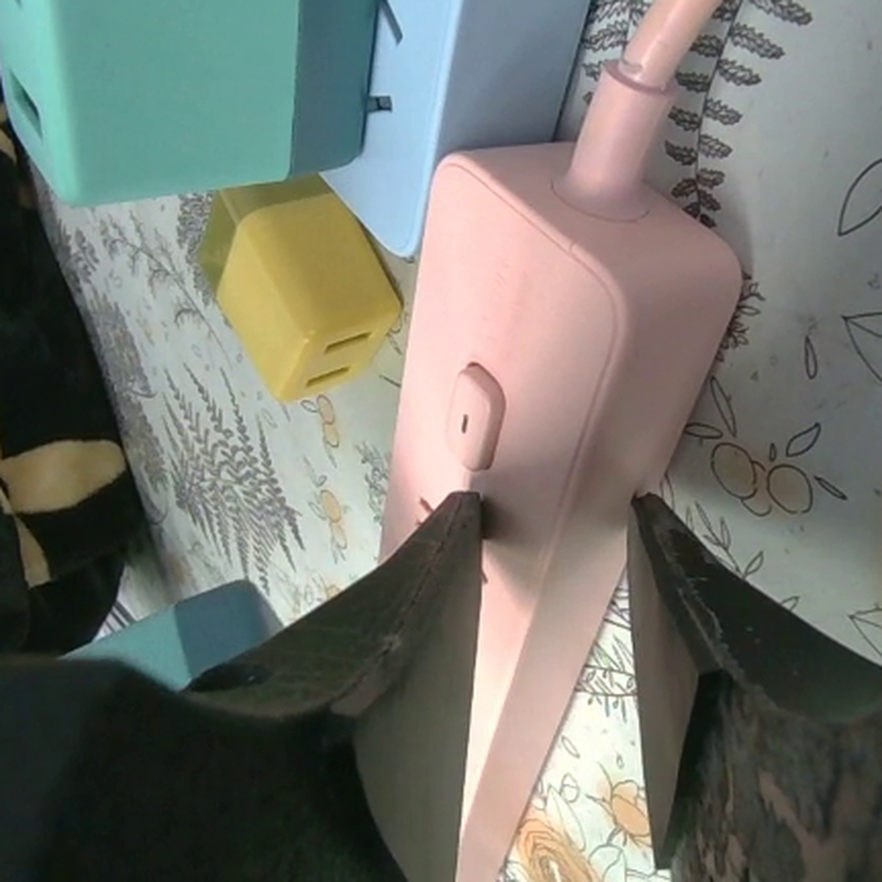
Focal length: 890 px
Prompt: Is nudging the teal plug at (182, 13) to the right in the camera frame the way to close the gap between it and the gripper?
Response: yes

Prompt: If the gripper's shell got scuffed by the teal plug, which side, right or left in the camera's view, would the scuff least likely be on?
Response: right

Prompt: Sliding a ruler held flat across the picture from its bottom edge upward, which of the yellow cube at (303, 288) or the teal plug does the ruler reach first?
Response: the yellow cube

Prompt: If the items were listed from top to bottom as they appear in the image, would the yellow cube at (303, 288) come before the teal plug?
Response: no

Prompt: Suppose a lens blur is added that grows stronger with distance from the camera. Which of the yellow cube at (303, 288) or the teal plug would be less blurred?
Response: the teal plug

